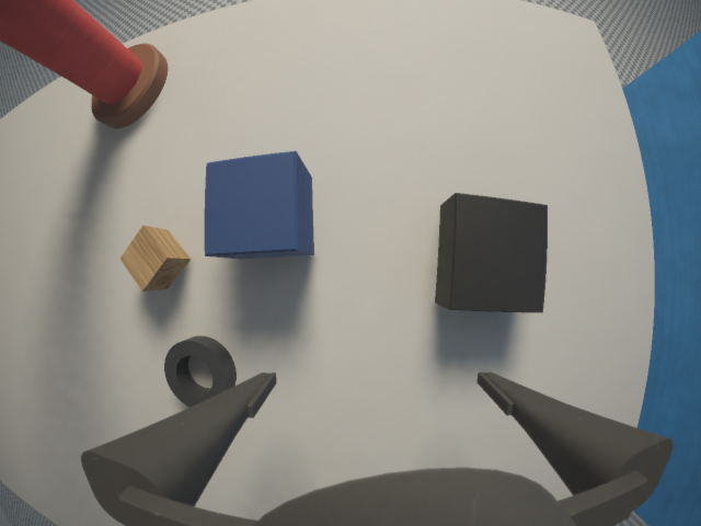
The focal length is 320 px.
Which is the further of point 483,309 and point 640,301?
point 640,301

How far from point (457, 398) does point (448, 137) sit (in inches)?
7.62

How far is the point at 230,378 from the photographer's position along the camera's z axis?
210 mm

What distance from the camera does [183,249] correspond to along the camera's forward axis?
0.225 meters

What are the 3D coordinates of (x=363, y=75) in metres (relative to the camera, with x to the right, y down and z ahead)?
(0.010, -0.147, 0.221)

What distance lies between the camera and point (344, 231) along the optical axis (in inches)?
8.63

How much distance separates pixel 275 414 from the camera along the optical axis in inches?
8.64

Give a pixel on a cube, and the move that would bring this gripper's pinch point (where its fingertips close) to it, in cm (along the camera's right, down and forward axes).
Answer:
(259,207), offset (-6.3, -8.8, 1.6)

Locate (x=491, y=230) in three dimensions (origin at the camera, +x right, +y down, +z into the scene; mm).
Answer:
(82, -19, 174)

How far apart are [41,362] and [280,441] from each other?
310 millimetres

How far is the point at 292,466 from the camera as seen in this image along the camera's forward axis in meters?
0.218

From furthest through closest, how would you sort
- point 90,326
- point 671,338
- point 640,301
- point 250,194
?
point 671,338 → point 90,326 → point 640,301 → point 250,194

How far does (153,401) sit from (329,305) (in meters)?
0.184

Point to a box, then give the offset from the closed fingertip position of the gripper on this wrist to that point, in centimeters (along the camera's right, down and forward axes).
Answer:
(492, 254), offset (6.9, -6.3, 2.4)

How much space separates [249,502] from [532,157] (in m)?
0.379

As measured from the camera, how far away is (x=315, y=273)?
22.0cm

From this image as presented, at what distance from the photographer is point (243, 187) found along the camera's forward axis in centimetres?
16.7

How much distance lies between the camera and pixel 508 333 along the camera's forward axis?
0.212 m

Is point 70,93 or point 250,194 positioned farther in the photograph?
point 70,93
